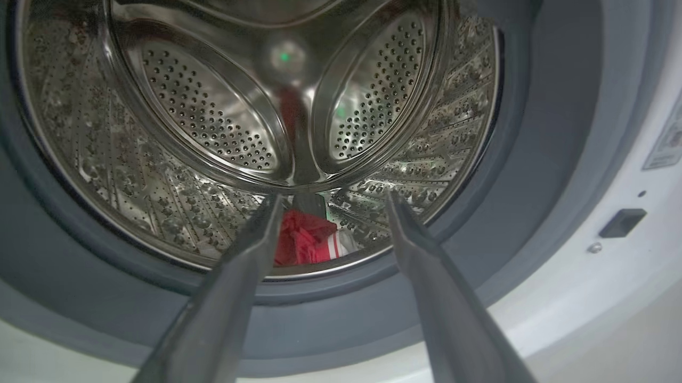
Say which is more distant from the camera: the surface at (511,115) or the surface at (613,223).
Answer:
surface at (511,115)
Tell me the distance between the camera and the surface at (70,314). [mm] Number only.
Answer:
156
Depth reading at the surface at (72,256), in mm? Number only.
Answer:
160
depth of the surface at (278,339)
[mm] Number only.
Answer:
223
